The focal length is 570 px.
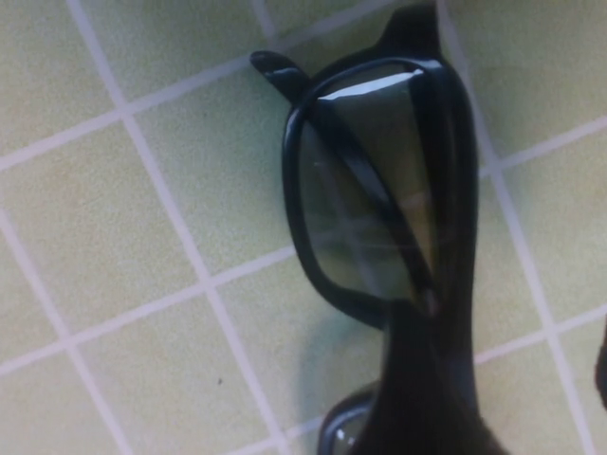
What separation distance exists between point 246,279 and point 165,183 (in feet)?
0.105

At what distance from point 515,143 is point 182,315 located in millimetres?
97

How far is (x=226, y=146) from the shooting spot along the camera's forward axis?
0.142 metres

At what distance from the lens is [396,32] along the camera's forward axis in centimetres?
13.6

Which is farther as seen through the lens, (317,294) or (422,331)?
(317,294)

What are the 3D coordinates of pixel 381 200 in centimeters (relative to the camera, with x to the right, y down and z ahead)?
(2.0, -1.0, 14.3)

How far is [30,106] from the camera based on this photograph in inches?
5.41

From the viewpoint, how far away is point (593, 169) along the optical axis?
15.0 centimetres

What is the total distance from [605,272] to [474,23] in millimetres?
76

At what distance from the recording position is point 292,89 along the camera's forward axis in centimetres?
13.8

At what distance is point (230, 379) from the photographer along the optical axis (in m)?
0.157

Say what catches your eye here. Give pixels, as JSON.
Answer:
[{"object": "glasses", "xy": [378, 180]}]

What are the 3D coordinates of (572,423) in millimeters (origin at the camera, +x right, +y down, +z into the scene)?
(78, 53, 168)

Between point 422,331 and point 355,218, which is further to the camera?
point 355,218

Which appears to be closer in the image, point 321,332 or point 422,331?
point 422,331

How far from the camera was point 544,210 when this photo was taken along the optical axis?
15.2 centimetres

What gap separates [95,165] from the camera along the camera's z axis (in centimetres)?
14.2

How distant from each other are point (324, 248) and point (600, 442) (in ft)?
0.335
